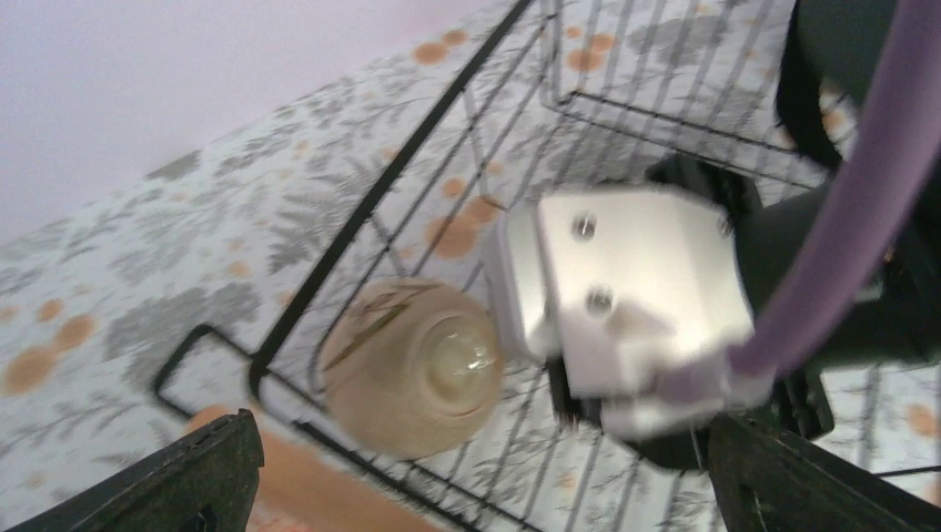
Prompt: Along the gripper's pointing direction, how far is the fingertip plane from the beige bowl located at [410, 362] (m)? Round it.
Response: 0.14 metres

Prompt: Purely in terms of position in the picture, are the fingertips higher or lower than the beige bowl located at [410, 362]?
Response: lower

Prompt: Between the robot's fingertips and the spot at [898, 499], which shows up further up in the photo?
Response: the robot's fingertips

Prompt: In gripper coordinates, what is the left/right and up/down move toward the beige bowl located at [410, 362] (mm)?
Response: 37 millimetres left; 85 millimetres down

